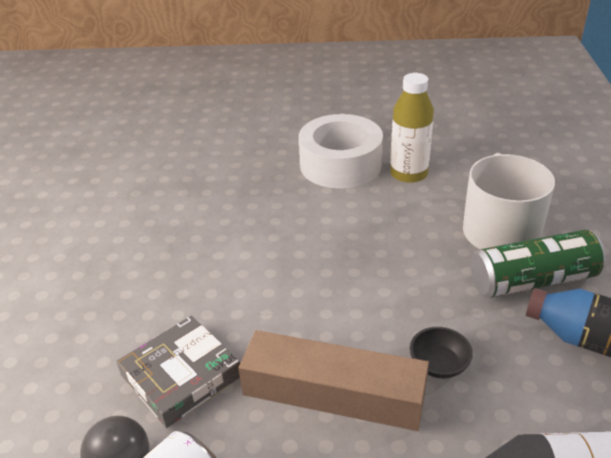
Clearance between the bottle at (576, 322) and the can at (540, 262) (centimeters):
1.5 centimetres
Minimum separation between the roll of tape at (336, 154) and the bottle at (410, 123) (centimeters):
1.3 centimetres
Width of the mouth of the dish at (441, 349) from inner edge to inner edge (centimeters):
5.5 centimetres
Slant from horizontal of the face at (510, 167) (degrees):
90°
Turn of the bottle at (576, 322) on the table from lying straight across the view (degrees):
29°
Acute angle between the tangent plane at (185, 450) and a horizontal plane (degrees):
1°
